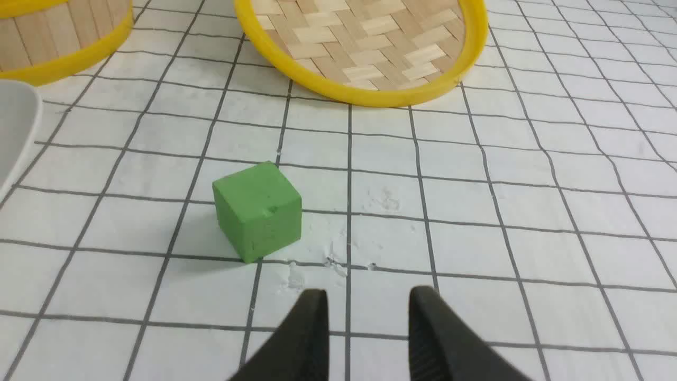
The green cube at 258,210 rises 3.7 cm from the tabletop.
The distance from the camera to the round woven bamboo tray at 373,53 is 39.5 cm.
